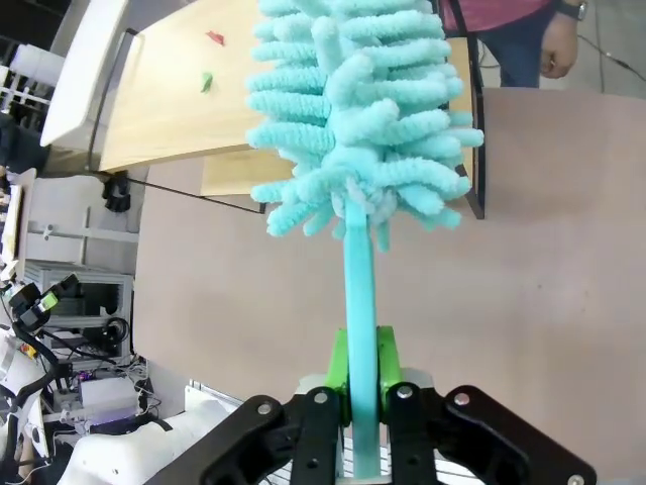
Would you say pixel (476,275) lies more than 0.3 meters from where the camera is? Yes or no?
yes
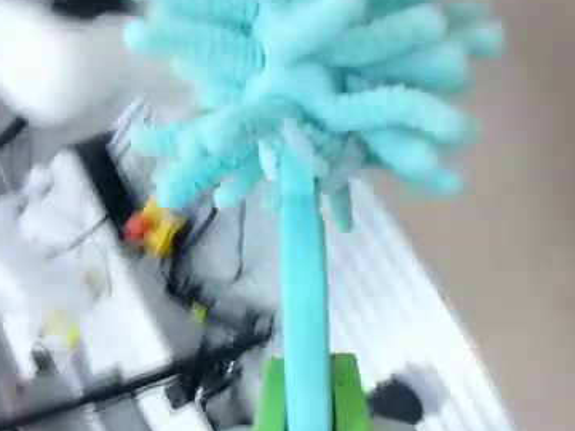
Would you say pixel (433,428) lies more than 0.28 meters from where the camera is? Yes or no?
yes
